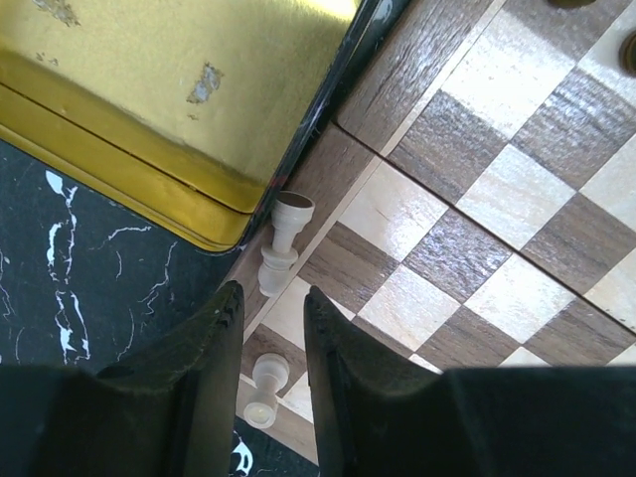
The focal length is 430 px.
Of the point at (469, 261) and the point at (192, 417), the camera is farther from the point at (469, 261).
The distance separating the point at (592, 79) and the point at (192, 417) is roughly 156mm.
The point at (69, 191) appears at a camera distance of 202mm.
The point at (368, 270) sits 176mm from the camera.
